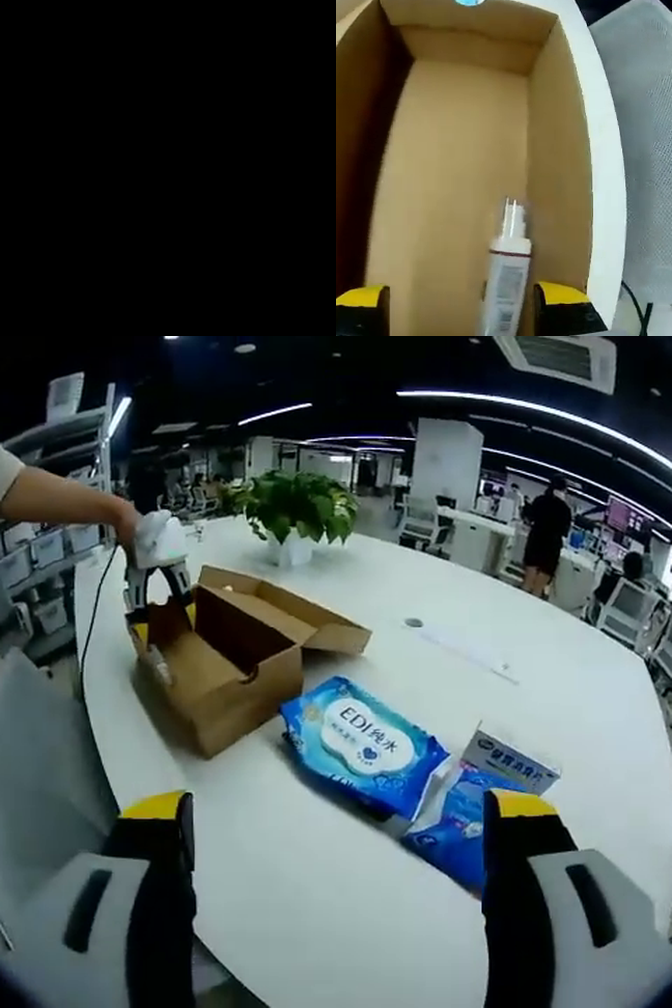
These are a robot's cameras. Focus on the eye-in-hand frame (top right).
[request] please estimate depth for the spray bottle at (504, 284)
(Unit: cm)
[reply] Approx. 13.3 centimeters
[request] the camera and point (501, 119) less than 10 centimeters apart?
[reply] No
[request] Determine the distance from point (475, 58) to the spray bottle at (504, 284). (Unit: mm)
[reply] Approx. 206 millimeters
